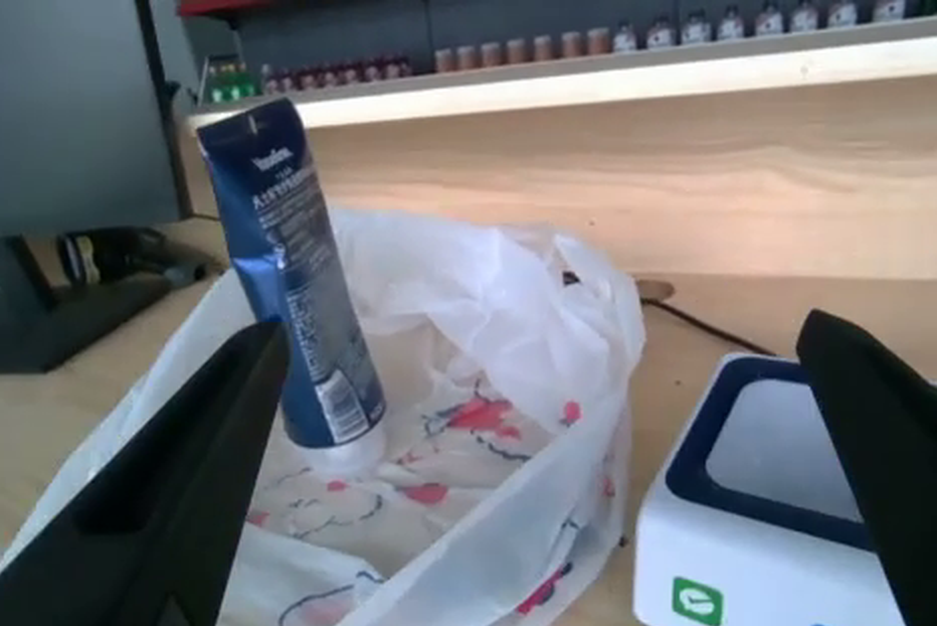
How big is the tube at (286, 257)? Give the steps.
Physical span: about 16.7 cm
Endpoints: (243, 113), (342, 444)
Apparent span = sqrt((342 - 243)^2 + (444 - 113)^2) = 345 px
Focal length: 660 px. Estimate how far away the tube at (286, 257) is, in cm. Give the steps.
Distance = focal length * physical span / apparent span = 660 * 16.7 / 345 = 31.9 cm
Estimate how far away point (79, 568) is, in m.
0.070
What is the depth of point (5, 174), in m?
0.578
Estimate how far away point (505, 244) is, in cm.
43.5
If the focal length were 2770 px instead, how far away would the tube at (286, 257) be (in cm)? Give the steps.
Distance = focal length * physical span / apparent span = 2770 * 16.7 / 345 = 134.1 cm
